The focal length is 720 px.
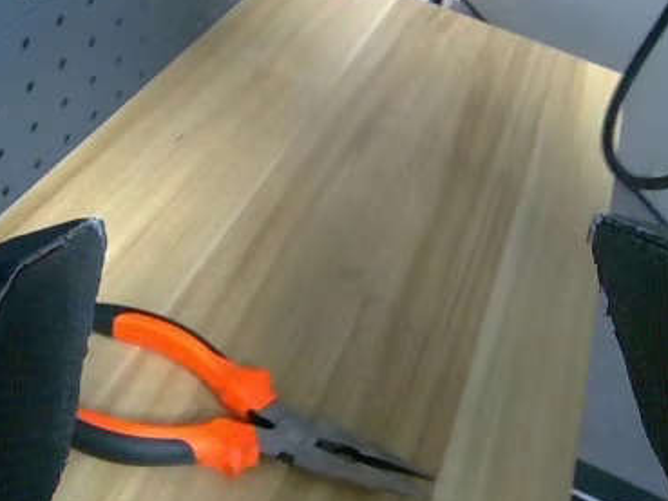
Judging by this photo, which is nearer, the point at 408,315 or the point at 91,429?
the point at 91,429

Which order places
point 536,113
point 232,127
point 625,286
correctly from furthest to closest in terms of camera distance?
1. point 536,113
2. point 232,127
3. point 625,286

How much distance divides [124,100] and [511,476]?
0.947ft

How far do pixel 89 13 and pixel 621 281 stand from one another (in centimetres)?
30.8

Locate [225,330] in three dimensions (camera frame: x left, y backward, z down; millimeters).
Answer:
(52, -336, 37)

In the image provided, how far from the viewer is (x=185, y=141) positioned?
413mm

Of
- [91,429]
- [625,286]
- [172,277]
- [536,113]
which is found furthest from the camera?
[536,113]

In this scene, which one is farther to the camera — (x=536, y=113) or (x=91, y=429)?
(x=536, y=113)

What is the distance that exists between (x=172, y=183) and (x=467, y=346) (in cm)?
17.8

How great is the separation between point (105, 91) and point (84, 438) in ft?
0.666

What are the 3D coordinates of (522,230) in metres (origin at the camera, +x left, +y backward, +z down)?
(-0.110, -0.433, -0.013)

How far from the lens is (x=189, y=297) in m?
0.343

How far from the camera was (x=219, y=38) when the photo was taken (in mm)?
488

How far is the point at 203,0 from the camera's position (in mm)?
457

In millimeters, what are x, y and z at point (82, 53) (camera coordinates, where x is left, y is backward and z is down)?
(128, -346, -100)

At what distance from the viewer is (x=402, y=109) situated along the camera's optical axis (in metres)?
0.486

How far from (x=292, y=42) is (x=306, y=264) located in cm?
20.7

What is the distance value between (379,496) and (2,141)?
0.229 meters

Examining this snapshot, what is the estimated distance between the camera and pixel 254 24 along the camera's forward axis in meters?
0.512

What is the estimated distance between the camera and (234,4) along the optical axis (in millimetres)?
515

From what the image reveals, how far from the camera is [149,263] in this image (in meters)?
0.351

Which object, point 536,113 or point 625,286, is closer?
point 625,286

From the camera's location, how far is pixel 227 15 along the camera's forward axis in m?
0.509
